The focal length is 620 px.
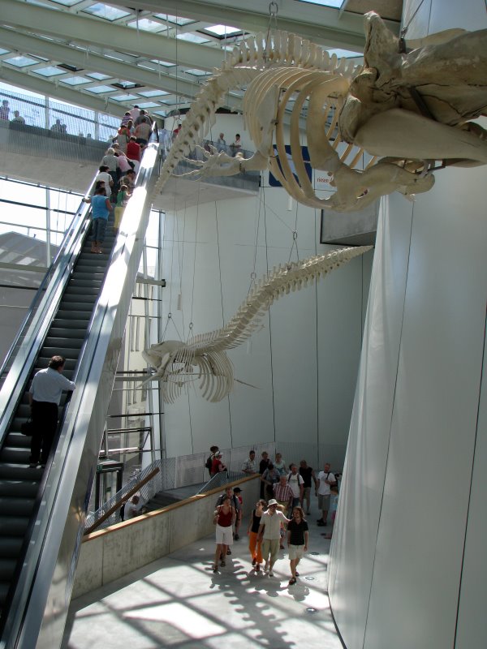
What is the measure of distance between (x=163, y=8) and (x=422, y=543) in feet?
36.5

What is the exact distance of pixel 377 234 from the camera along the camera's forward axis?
929cm

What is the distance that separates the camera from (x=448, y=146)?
132 inches

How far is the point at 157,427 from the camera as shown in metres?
22.5

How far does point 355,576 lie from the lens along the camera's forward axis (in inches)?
301

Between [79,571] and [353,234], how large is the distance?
1223 centimetres

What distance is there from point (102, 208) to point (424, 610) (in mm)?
7997

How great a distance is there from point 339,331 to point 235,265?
389cm

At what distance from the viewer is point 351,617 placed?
7535 mm

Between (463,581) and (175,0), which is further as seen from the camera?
(175,0)

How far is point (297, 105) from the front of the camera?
4.83 meters

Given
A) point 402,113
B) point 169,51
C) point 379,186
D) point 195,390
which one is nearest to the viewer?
point 402,113

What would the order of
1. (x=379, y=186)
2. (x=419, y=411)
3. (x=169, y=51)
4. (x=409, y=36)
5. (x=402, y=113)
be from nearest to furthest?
(x=402, y=113)
(x=379, y=186)
(x=419, y=411)
(x=409, y=36)
(x=169, y=51)

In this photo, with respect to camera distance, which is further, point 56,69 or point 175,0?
point 56,69

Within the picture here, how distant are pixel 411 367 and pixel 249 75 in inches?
142

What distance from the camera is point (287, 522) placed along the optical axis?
1014 cm

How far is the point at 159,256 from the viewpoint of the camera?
23.0m

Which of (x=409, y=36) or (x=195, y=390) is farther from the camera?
(x=195, y=390)

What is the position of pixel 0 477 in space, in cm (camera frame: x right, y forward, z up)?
(-239, 613, -151)

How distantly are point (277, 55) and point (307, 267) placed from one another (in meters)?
4.79

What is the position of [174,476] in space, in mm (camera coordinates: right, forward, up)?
(-1549, 14055, -3438)

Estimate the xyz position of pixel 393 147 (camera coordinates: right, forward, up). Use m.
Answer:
(0.85, 3.53, 1.01)

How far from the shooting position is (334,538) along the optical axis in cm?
995
